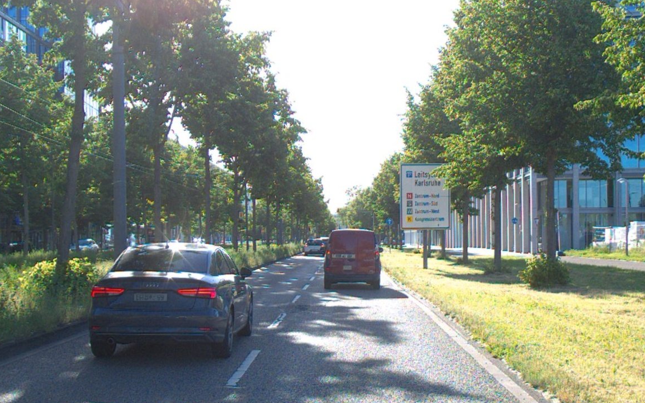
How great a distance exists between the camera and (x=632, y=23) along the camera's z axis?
17.5 metres

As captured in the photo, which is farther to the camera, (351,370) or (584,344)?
(584,344)

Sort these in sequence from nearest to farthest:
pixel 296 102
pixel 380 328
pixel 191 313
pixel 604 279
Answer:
pixel 191 313
pixel 380 328
pixel 604 279
pixel 296 102

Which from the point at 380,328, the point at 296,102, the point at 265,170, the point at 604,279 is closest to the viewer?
the point at 380,328

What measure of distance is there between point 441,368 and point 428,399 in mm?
2085

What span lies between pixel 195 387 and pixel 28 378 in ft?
6.25

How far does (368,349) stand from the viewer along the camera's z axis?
12183mm

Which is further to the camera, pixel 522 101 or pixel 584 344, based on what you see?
pixel 522 101

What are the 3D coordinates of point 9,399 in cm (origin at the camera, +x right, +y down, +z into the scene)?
(-293, 177, 852)

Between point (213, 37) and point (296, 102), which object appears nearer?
point (213, 37)

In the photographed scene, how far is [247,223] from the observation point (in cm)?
5309

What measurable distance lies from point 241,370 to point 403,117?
127 feet

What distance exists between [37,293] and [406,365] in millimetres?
7557

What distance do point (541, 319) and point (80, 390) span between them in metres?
8.81

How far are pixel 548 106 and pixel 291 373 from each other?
1722cm

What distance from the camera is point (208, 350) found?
10586 millimetres

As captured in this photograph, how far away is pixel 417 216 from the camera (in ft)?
140

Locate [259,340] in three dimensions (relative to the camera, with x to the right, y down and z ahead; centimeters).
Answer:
(-92, 195, 1323)

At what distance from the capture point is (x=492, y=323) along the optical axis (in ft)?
45.7

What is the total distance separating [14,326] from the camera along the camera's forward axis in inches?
487

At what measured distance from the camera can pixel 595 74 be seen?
84.0 feet

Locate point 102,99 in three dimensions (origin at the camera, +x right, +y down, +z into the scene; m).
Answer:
(-6.69, -2.95, 27.94)

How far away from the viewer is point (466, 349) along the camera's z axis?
39.9 feet
